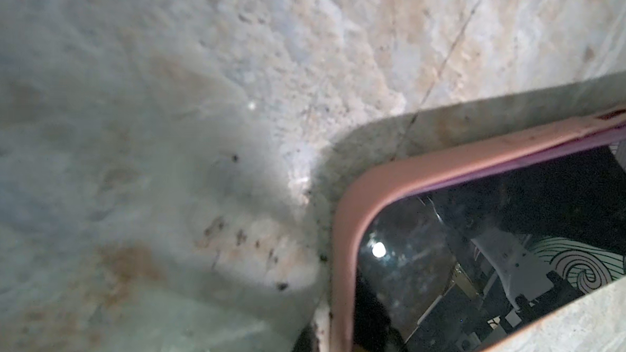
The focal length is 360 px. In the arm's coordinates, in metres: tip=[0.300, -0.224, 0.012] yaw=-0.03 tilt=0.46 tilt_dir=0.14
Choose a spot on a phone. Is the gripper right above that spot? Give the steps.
Phone: at (469, 228)
Spot straight below the gripper: (344, 347)
Error right in the image ≈ 0.033 m
Error up in the image ≈ 0.028 m
Image right, in the arm's axes = (cos(yaw), sin(yaw)) = (cos(-0.03), sin(-0.03)) = (1.000, -0.030)
Image up, in the arm's axes = (-sin(yaw), cos(yaw)) = (0.030, 1.000)
Move = error right * image right + error up * image up = 0.033 * (1.000, -0.030) + 0.028 * (0.030, 1.000) = (0.034, 0.027) m
New position = tip + move = (0.300, -0.224) + (0.034, 0.027) = (0.334, -0.197) m
Length of the move = sqrt(0.034^2 + 0.027^2) = 0.043 m
Lined up (within 0.02 m)? 0.043 >= 0.02, so no
